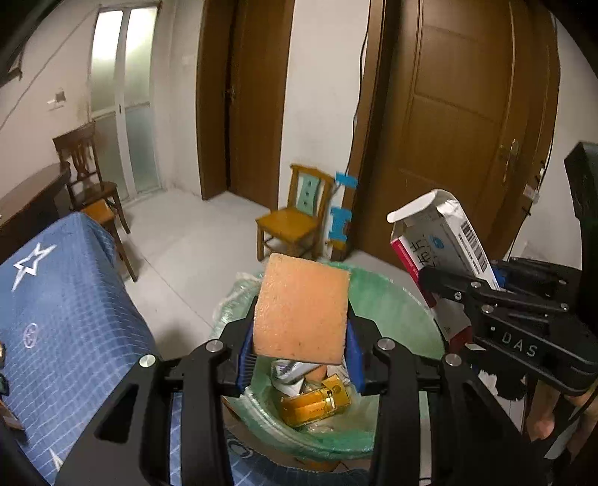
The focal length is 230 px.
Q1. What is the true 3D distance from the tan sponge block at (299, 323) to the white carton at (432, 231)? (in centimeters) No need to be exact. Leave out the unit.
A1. 10

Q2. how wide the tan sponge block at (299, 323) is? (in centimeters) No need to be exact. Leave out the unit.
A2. 4

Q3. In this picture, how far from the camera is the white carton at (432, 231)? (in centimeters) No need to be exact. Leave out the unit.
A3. 13

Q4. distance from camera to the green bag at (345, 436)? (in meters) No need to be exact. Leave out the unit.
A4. 0.15

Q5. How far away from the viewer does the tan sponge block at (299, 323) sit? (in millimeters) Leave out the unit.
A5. 96

